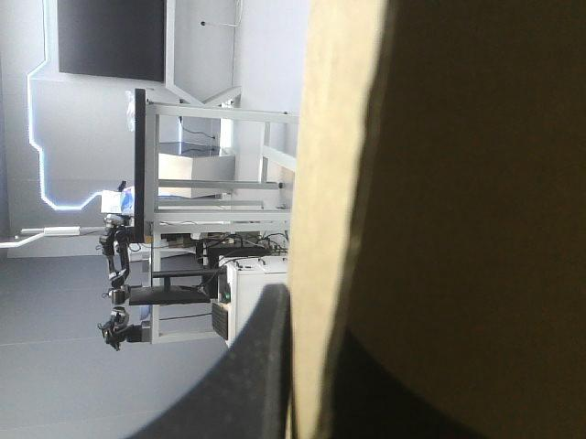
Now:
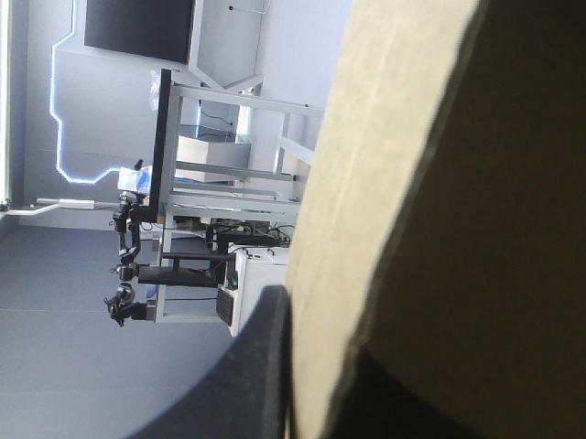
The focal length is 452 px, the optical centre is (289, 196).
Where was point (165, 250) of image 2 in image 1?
[155, 269]
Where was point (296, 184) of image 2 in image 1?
[282, 191]
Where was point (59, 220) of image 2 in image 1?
[45, 250]
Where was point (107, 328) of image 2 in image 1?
[103, 354]
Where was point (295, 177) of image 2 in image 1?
[280, 185]
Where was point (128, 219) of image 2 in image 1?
[115, 242]
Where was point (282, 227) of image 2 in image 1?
[272, 235]
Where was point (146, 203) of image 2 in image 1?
[131, 224]
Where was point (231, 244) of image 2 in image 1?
[221, 257]
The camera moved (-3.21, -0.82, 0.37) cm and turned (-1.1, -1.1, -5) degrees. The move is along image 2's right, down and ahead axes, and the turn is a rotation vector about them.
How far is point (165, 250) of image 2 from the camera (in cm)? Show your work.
Match in image 1: (155, 269)
Lens distortion: small
With the camera's turn undone = (155, 269) rotated by (1.1, 1.1, 5) degrees = (159, 248)
Disparity in x = 159 - 165 = -6 px, too small to triangulate
Depth by eye ≈ 279.5 cm
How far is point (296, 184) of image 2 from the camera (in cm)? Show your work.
Match in image 1: (282, 191)
Lens distortion: small
With the camera's turn undone = (282, 191) rotated by (1.1, 1.1, 5) degrees = (292, 182)
Disparity in x = 292 - 296 = -4 px, too small to triangulate
Depth by eye ≈ 350.8 cm
